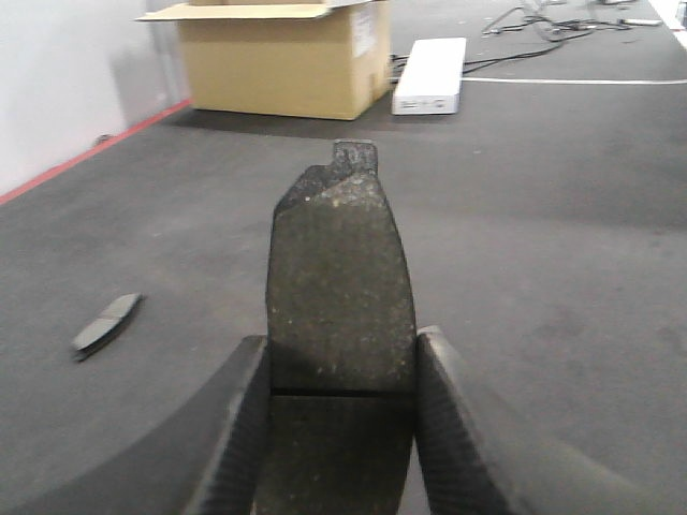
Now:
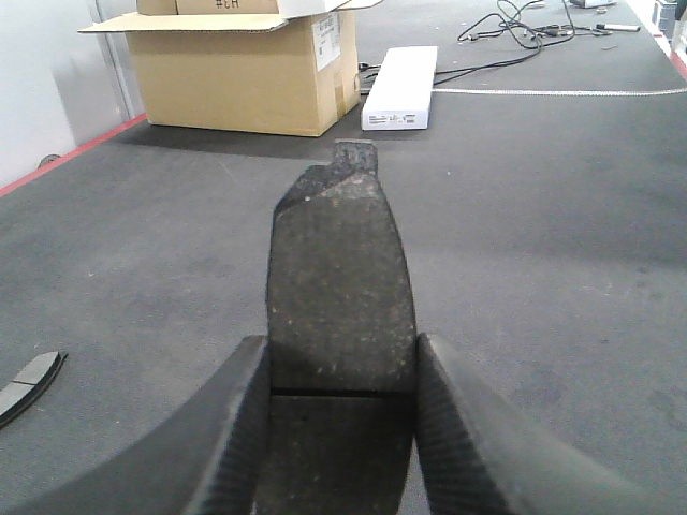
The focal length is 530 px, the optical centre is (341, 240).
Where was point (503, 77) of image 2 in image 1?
[528, 67]
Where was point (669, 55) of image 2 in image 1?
[686, 48]
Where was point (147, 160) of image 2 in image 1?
[195, 140]
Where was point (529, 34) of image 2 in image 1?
[552, 28]
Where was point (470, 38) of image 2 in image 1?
[495, 31]
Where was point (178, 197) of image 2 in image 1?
[227, 172]
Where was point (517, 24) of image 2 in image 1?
[541, 18]
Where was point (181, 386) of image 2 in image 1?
[247, 321]
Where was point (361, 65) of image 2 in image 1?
[390, 56]
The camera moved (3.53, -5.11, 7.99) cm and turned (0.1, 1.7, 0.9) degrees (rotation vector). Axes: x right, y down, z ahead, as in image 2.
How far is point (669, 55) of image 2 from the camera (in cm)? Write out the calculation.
In image 1: (686, 48)
Lens distortion: small
With the camera's turn undone = (686, 48) rotated by (-0.1, -1.7, -0.9) degrees = (661, 47)
Shift in x = 661 - 669 = -8 px, too small to triangulate
Estimated depth: about 143.0 cm
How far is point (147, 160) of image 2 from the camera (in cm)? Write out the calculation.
In image 1: (195, 140)
Lens distortion: small
With the camera's turn undone = (195, 140) rotated by (-0.1, -1.7, -0.9) degrees = (176, 143)
Shift in x = 176 - 147 = 29 px
Pixels from centre = 176 - 341 = -165 px
Depth = (focal length * move right - pixels from centre * move ahead) / shift = (530 * 3.53 - (-165) * 7.99) / 29 = (1870.9 - (-1318.35)) / 29 = 3189.25 / 29 = 110.0 cm
